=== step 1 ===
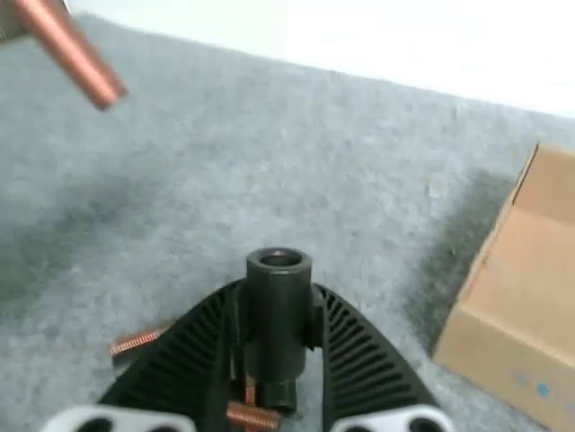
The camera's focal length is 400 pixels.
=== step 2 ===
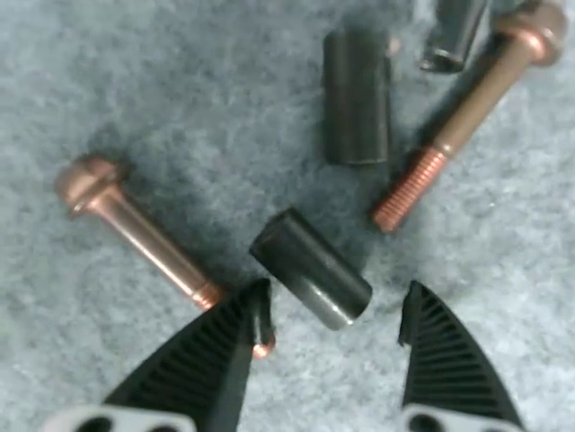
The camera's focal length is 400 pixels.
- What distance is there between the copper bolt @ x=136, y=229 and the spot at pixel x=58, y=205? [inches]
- 1.0 inches
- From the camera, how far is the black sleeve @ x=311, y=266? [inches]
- 4.2 inches
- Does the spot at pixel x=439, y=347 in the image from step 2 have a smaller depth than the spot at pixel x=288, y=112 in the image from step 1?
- yes
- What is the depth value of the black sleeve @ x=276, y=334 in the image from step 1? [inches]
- 4.5 inches
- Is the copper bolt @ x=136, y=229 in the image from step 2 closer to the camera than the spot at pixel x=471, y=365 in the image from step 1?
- yes
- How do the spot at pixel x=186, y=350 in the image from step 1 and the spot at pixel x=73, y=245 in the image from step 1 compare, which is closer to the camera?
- the spot at pixel x=186, y=350 in the image from step 1
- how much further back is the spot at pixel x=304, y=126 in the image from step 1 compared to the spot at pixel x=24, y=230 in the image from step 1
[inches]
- 3.3 inches
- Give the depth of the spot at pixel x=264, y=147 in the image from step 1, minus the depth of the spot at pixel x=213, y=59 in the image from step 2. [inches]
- 9.9 inches
